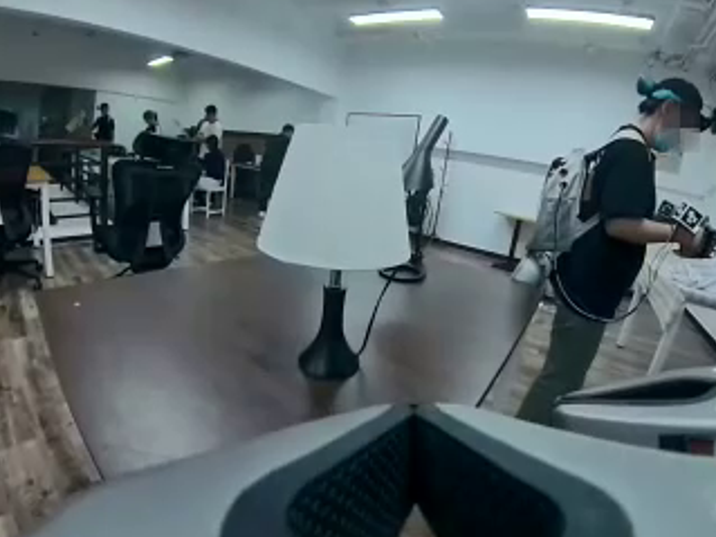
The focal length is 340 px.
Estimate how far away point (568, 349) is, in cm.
111.7
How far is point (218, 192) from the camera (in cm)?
453.9
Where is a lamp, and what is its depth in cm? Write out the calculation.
Location: (337, 198)
Opposite edges: (261, 228), (373, 269)
Size in the image = sqrt((373 - 261)^2 + (269 - 228)^2) = 119 px
Actual size ≈ 15.2 cm
Distance from the camera = focal length * actual size / size in the image = 340 * 15.2 / 119 = 43.4 cm
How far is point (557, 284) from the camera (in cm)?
113.0
